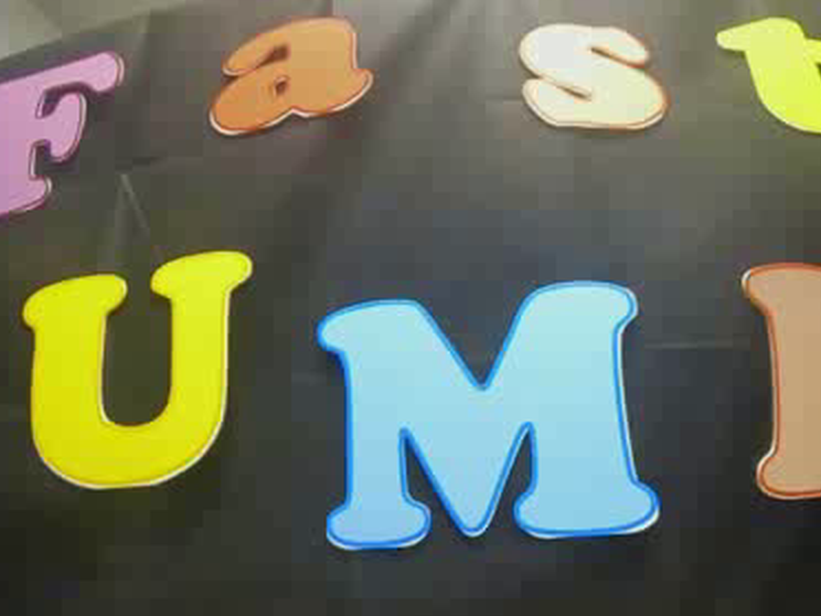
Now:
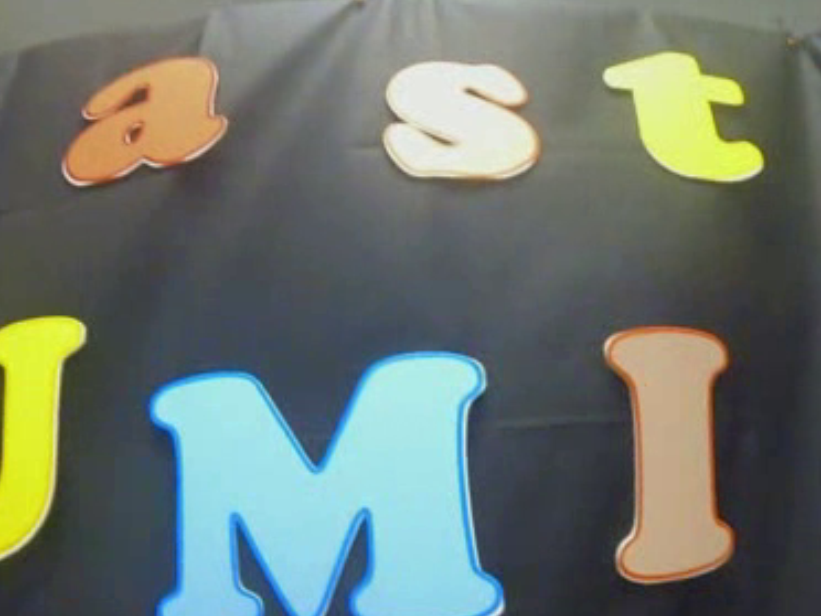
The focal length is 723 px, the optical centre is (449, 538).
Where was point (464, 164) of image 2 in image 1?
[599, 115]
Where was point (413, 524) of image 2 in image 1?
[574, 437]
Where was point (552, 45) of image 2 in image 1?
[666, 9]
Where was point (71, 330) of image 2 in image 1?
[238, 263]
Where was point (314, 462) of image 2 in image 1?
[480, 381]
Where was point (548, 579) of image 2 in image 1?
[696, 491]
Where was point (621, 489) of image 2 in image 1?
[760, 410]
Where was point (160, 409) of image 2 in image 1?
[328, 335]
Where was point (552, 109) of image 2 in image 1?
[674, 67]
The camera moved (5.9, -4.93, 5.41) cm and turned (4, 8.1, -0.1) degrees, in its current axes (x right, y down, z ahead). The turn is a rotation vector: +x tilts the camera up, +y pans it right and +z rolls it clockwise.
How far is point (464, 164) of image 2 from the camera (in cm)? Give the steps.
In image 1: (599, 115)
Lens distortion: too large to triangulate
Estimated depth ~ 72.0 cm
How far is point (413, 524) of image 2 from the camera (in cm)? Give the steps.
In image 1: (574, 437)
Lens distortion: too large to triangulate
Estimated depth ~ 72.6 cm
